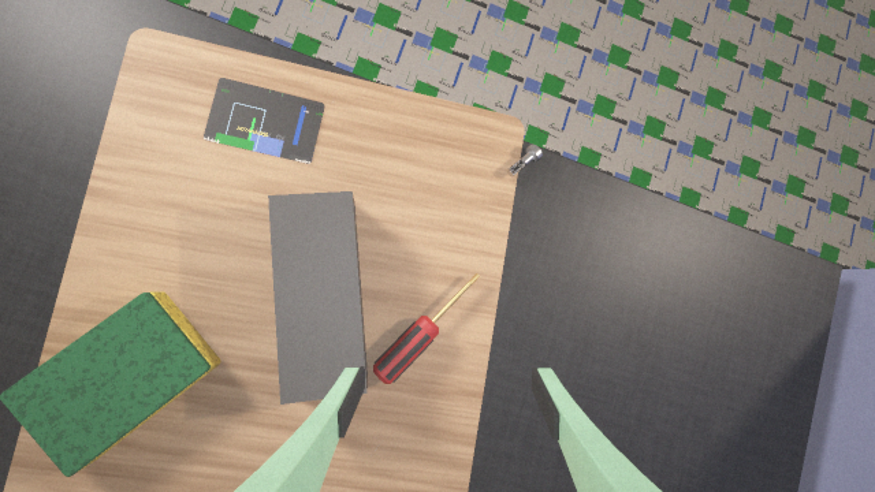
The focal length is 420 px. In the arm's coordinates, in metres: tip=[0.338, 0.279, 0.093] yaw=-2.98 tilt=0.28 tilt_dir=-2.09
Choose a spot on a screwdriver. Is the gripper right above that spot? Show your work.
Screwdriver: at (412, 343)
Going straight down, the gripper lands at: (411, 330)
Error right in the picture ≈ 0.000 m
Error up in the picture ≈ -0.010 m
Picture right, in the arm's axes = (cos(yaw), sin(yaw)) = (cos(-2.98), sin(-2.98)) = (-0.987, -0.161)
Picture up, in the arm's axes = (-sin(yaw), cos(yaw)) = (0.161, -0.987)
Move = error right * picture right + error up * picture up = 0.000 * (-0.987, -0.161) + (-0.010) * (0.161, -0.987) = (-0.002, 0.010) m
Goal = tip + move = (0.338, 0.279) + (-0.002, 0.010) = (0.336, 0.289) m
Distance to move = sqrt((-0.002)^2 + 0.010^2) = 0.010 m
Lined up (within 0.02 m)? 0.010 < 0.02, so yes
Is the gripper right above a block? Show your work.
Block: at (316, 293)
Going straight down, the gripper lands at: (411, 330)
Error right in the picture ≈ -0.070 m
Error up in the picture ≈ 0.031 m
Picture right, in the arm's axes = (cos(yaw), sin(yaw)) = (cos(-2.98), sin(-2.98)) = (-0.987, -0.161)
Picture up, in the arm's axes = (-sin(yaw), cos(yaw)) = (0.161, -0.987)
Move = error right * picture right + error up * picture up = -0.070 * (-0.987, -0.161) + 0.031 * (0.161, -0.987) = (0.074, -0.019) m
Goal = tip + move = (0.338, 0.279) + (0.074, -0.019) = (0.412, 0.260) m
Distance to move = sqrt(0.074^2 + (-0.019)^2) = 0.076 m
Lined up (within 0.02 m)? 0.076 >= 0.02, so no
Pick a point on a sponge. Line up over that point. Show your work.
Sponge: at (110, 381)
Going straight down, the gripper lands at: (411, 330)
Error right in the picture ≈ -0.207 m
Error up in the picture ≈ -0.029 m
Picture right, in the arm's axes = (cos(yaw), sin(yaw)) = (cos(-2.98), sin(-2.98)) = (-0.987, -0.161)
Picture up, in the arm's axes = (-sin(yaw), cos(yaw)) = (0.161, -0.987)
Move = error right * picture right + error up * picture up = -0.207 * (-0.987, -0.161) + (-0.029) * (0.161, -0.987) = (0.200, 0.062) m
Goal = tip + move = (0.338, 0.279) + (0.200, 0.062) = (0.538, 0.341) m
Distance to move = sqrt(0.200^2 + 0.062^2) = 0.209 m
Lined up already (within 0.02 m)? 0.209 >= 0.02, so no
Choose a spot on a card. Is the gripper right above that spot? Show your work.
Card: at (264, 120)
Going straight down, the gripper lands at: (411, 330)
Error right in the picture ≈ -0.120 m
Error up in the picture ≈ 0.171 m
Picture right, in the arm's axes = (cos(yaw), sin(yaw)) = (cos(-2.98), sin(-2.98)) = (-0.987, -0.161)
Picture up, in the arm's axes = (-sin(yaw), cos(yaw)) = (0.161, -0.987)
Move = error right * picture right + error up * picture up = -0.120 * (-0.987, -0.161) + 0.171 * (0.161, -0.987) = (0.146, -0.149) m
Goal = tip + move = (0.338, 0.279) + (0.146, -0.149) = (0.484, 0.130) m
Distance to move = sqrt(0.146^2 + (-0.149)^2) = 0.209 m
Lined up (within 0.02 m)? 0.209 >= 0.02, so no
